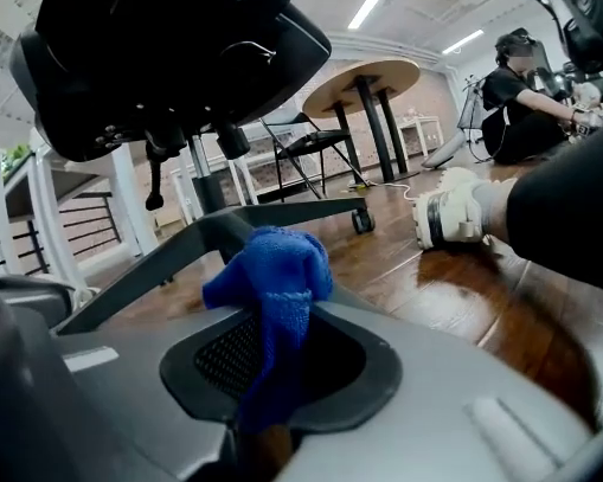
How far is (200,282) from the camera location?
435mm

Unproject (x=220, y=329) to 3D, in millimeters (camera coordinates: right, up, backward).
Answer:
(-33, -39, -69)

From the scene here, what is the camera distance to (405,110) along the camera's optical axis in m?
2.975

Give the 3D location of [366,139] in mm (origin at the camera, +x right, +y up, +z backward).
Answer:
(1292, 1898, -3011)

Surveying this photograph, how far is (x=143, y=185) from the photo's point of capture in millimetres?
2098

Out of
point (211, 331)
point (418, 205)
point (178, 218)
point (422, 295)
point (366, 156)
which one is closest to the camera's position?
point (211, 331)

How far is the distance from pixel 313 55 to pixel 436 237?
0.431 m

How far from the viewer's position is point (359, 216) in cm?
44.9

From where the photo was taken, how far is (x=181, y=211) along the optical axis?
1928 millimetres

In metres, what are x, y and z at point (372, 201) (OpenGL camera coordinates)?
(0.317, 0.166, -0.760)

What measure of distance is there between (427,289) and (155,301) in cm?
56.6

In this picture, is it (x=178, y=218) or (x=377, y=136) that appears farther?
(x=178, y=218)

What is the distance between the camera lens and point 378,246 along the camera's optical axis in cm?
38.2

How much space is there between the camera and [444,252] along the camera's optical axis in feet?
0.915

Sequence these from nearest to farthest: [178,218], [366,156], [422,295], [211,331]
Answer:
[211,331]
[422,295]
[178,218]
[366,156]

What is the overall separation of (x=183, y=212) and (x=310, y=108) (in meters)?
1.912

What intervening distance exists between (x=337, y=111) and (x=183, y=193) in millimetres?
2066

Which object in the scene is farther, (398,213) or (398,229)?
(398,213)

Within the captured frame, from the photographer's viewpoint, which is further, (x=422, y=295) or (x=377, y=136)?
(x=377, y=136)

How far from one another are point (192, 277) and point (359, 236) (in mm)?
486

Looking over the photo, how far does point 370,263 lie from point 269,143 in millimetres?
2828

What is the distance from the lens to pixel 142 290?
22.0cm

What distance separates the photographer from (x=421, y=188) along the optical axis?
74.2cm
